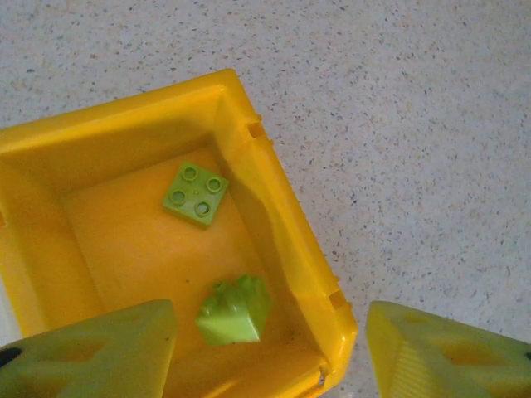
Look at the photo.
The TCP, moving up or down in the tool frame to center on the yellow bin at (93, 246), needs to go 4 centimeters down.
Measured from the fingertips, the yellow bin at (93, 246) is 15 centimeters away.
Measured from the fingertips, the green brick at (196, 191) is 12 centimeters away.
